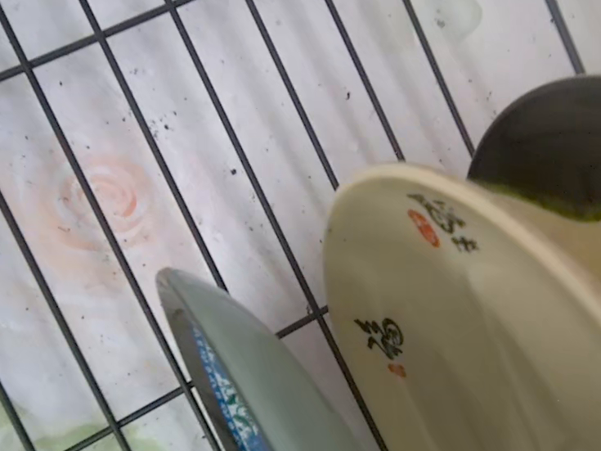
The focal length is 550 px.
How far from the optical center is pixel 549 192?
0.456 ft

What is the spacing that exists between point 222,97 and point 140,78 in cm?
3.0

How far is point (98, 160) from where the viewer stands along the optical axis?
22.3 cm

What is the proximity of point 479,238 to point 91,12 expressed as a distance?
0.574ft

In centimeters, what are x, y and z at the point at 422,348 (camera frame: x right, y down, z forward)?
(3.8, 3.6, 16.5)

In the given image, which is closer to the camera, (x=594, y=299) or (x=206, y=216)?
(x=594, y=299)

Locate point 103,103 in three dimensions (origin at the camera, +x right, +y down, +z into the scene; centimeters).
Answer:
(-7.2, -4.0, 22.5)

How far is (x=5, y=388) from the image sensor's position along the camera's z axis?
209mm

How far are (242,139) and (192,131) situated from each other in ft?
0.06

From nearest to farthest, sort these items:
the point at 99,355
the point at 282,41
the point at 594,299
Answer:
the point at 594,299 < the point at 99,355 < the point at 282,41

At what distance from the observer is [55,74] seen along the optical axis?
22.6cm

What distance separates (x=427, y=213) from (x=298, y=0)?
137 mm

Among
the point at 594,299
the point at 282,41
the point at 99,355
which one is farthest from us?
the point at 282,41

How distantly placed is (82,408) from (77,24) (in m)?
0.13

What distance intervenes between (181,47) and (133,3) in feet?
0.07

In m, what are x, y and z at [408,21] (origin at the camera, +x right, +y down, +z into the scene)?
(0.047, -0.077, 0.240)

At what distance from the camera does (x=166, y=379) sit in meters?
0.21

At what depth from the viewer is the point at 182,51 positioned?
0.23 meters

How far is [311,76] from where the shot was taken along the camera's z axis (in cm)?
23.2

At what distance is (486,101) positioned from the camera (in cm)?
23.8

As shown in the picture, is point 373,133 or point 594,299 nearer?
point 594,299

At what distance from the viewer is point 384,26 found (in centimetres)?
23.8
